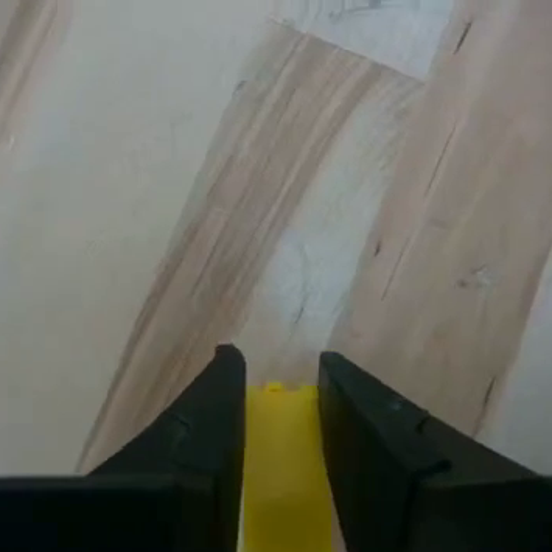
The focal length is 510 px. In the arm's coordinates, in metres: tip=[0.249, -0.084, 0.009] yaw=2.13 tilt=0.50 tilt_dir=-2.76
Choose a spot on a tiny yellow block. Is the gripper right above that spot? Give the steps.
Tiny yellow block: pixel (279, 408)
Going straight down, the gripper lands at: (274, 371)
Offset right in the image: about -0.001 m
Offset up in the image: about -0.006 m
Image right, in the arm's axes = (cos(yaw), sin(yaw)) = (cos(2.13), sin(2.13)) = (-0.531, 0.848)
Image up, in the arm's axes = (-sin(yaw), cos(yaw)) = (-0.848, -0.531)
Move = offset right * image right + offset up * image up = -0.001 * (-0.531, 0.848) + (-0.006) * (-0.848, -0.531) = (0.006, 0.002) m
Target = tip + move = (0.249, -0.084) + (0.006, 0.002) = (0.255, -0.082) m
Distance to move = sqrt(0.006^2 + 0.002^2) = 0.006 m
Lined up (within 0.02 m)? 0.006 < 0.02, so yes
